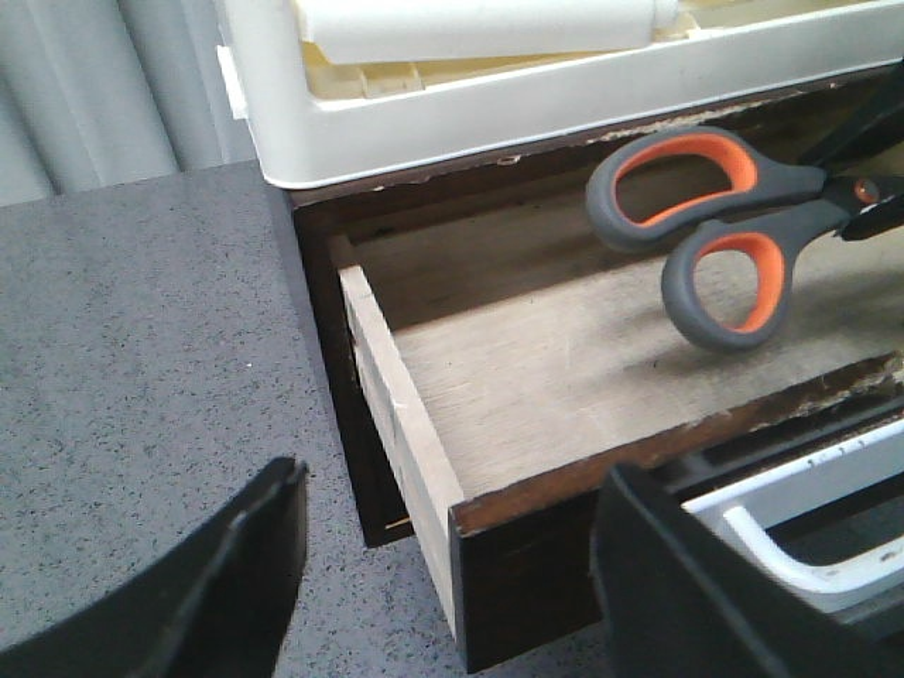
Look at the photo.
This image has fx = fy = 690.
Q1. Would shifting the gripper slightly rightward, as seen by the camera, bring it nearer to the scissors near x=855, y=208?
A. no
B. yes
A1. B

Q2. Which side of the scissors near x=855, y=208 would you tap to send it toward the middle of the picture, left or right?
A. left
B. right
A2. B

